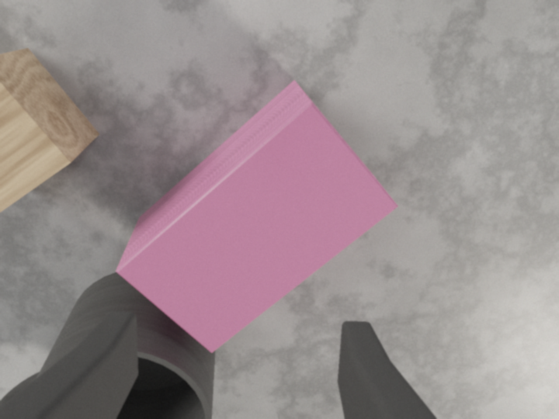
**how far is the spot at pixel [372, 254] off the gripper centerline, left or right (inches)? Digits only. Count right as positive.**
+3

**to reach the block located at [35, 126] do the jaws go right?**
no

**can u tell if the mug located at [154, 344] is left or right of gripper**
left

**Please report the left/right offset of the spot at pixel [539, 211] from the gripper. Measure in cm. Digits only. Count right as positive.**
+17

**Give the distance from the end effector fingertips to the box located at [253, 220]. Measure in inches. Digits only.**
3

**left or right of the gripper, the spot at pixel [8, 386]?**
left

